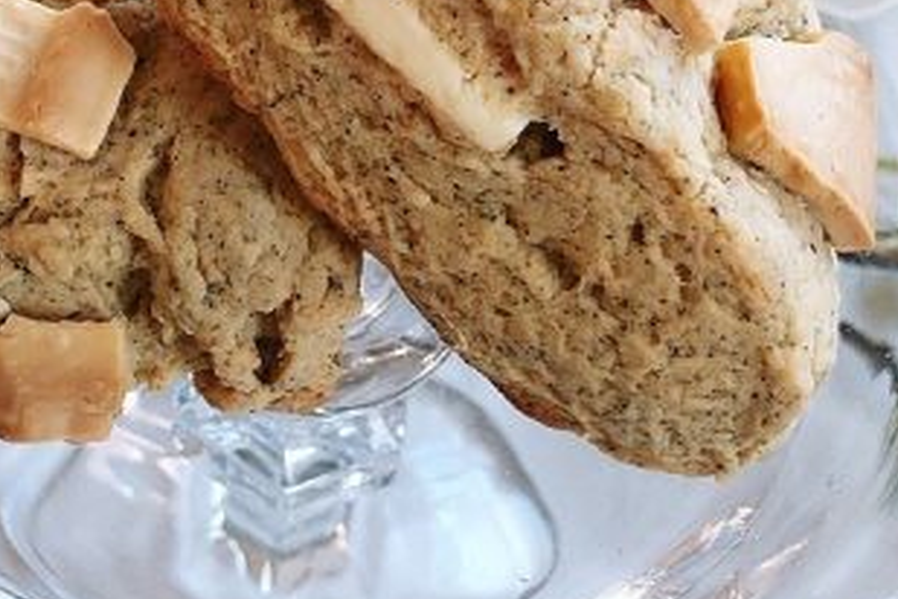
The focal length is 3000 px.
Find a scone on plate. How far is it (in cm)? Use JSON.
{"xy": [544, 97], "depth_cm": 36.8}
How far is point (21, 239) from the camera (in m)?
0.40
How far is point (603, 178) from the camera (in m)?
0.38
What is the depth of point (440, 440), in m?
0.50
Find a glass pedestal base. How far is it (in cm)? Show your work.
Location: (297, 524)
Endpoints: (1, 519), (553, 536)
Apparent span = √((553 − 1)² + (536 − 519)²) = 552 px
True span ≈ 8.9 cm
Distance = focal length × true span / apparent span = 3000 × 8.9 / 552 = 48.4 cm
